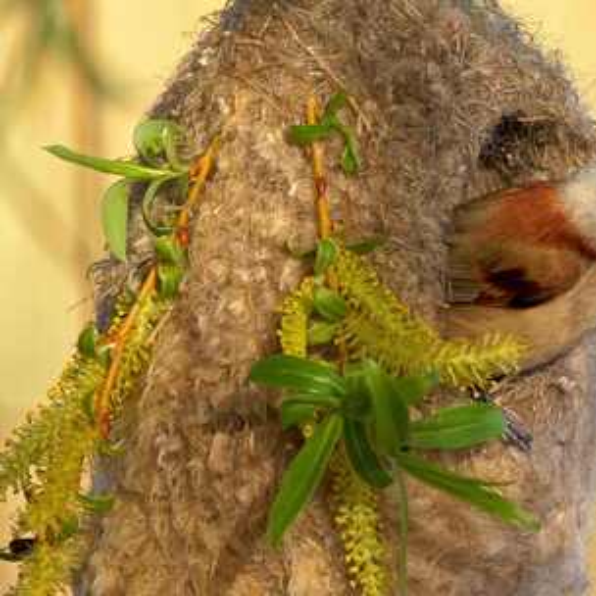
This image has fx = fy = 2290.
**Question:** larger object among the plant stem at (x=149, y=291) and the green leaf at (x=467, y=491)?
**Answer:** The plant stem

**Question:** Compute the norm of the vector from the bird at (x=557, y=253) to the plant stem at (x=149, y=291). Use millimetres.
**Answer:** 95 mm

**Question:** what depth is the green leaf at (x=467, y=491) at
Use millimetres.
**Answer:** 401 mm

